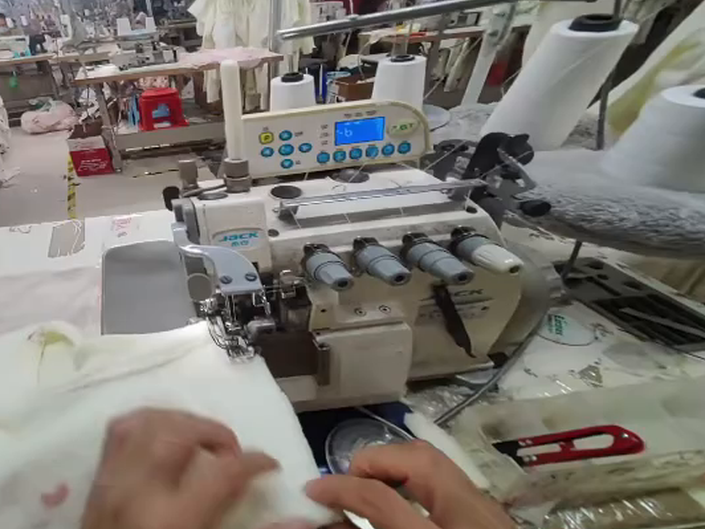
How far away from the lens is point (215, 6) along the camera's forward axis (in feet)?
7.081

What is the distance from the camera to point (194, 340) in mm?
298

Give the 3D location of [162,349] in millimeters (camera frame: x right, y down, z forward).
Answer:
(-125, 83, 289)

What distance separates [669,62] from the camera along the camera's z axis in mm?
648

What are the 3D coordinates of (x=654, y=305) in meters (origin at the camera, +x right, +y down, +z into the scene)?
(0.280, 0.041, 0.624)

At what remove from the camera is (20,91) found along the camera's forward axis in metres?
2.762

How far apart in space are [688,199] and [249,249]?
0.357m

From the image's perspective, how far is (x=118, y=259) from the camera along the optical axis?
0.373 m

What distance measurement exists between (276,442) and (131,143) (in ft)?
10.221

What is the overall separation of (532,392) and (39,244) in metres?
0.599

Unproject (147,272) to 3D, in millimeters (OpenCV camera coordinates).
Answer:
(-187, 20, 386)

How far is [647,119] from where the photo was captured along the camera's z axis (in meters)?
0.451

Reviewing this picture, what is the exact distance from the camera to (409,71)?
52.8 cm

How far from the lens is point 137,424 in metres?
0.204

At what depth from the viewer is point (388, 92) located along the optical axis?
0.528m

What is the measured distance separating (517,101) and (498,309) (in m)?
0.305
